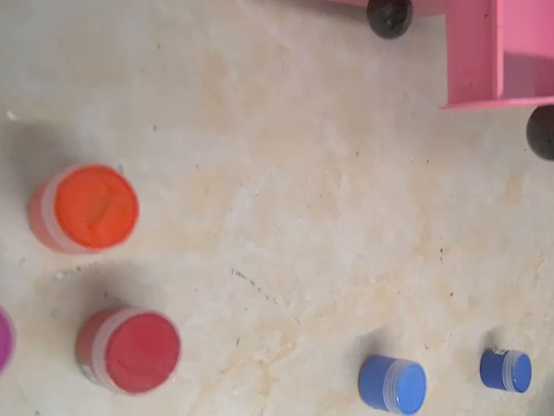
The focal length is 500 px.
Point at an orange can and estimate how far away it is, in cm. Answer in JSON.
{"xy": [87, 204], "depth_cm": 19.1}
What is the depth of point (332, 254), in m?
0.32
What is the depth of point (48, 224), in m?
0.19
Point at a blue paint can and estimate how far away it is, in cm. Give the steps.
Location: (391, 378)
Opposite edges: (358, 378), (425, 391)
Size in pixels = √((425 - 358)² + (391 - 378)²) = 68 px
Real size ≈ 4.4 cm
Distance = focal length × real size / size in pixels = 500 × 4.4 / 68 = 32.4 cm
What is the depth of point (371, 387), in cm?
32.8
